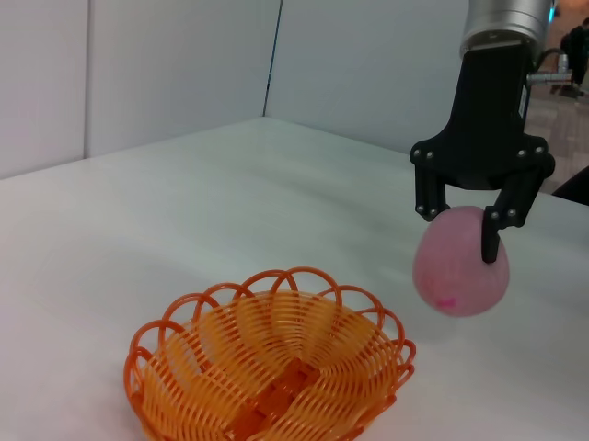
Which would the camera see as farther away: the spot at x=269, y=51 or the spot at x=71, y=134? Use a full sentence. Answer: Between the spot at x=269, y=51 and the spot at x=71, y=134, the more distant from the lens is the spot at x=269, y=51.
The spot at x=71, y=134 from the spot at x=269, y=51, distance? Use a full sentence. Answer: The direct distance between the spot at x=71, y=134 and the spot at x=269, y=51 works out to 37.1 centimetres.
distance from the spot at x=356, y=28 to the spot at x=266, y=52? Use a full sentence. Answer: The straight-line distance between the spot at x=356, y=28 and the spot at x=266, y=52 is 13.5 centimetres.
